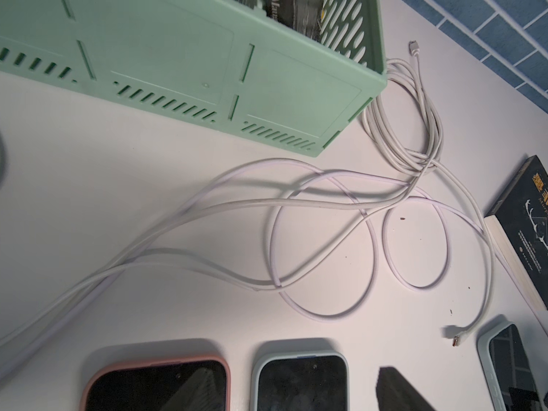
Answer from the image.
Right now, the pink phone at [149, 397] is 9 centimeters from the gripper tips.
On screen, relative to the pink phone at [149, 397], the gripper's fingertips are higher.
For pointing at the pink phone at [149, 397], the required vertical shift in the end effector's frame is down.
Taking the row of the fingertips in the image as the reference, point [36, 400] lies below it.
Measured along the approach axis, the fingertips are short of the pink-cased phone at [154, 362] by 3 centimeters.
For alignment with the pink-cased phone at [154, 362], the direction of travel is left.
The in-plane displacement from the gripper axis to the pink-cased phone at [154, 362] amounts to 8 centimeters left and 4 centimeters down.
